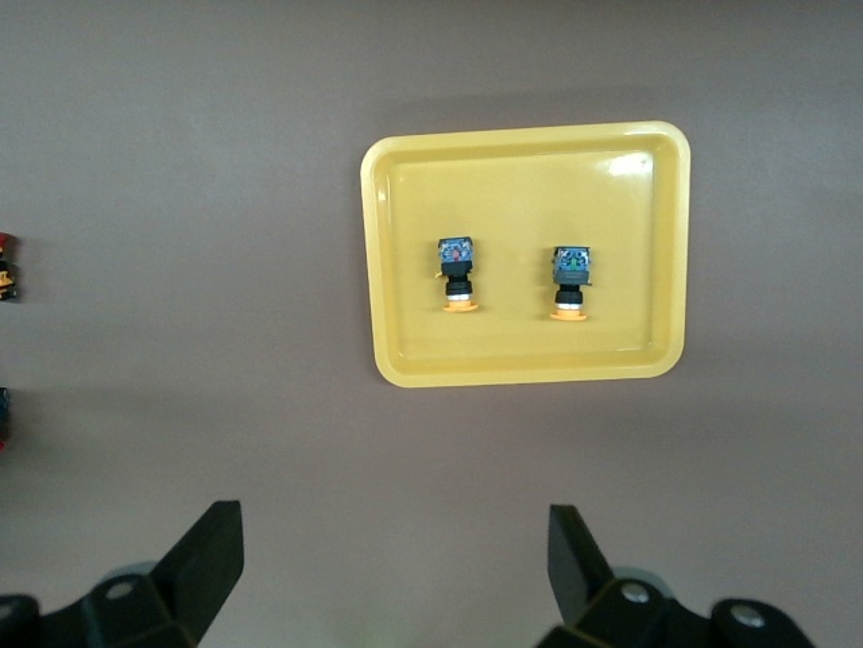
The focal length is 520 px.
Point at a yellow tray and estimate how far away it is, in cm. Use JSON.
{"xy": [526, 135], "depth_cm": 52.8}
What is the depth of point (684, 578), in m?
0.635
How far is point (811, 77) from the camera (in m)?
0.524
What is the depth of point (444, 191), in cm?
56.1
